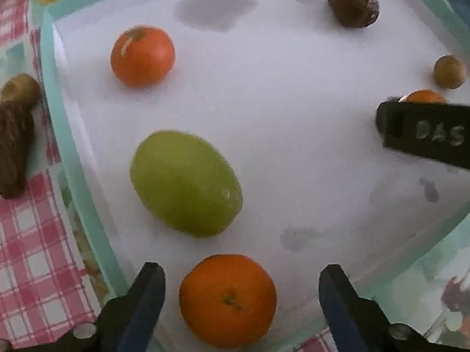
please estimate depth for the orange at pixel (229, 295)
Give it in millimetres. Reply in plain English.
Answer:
From the viewpoint of this photo, the orange at pixel (229, 295) is 111 millimetres away.
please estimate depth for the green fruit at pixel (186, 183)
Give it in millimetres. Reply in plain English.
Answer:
From the viewpoint of this photo, the green fruit at pixel (186, 183) is 119 millimetres away.
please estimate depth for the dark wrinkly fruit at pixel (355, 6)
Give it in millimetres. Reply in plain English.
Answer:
From the viewpoint of this photo, the dark wrinkly fruit at pixel (355, 6) is 180 millimetres away.
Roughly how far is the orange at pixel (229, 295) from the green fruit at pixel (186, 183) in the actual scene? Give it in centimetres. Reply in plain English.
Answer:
The estimated distance from the green fruit at pixel (186, 183) to the orange at pixel (229, 295) is 4.5 centimetres.
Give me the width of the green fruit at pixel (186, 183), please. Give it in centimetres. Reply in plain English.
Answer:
The span of the green fruit at pixel (186, 183) from edge to edge is 4.9 centimetres.
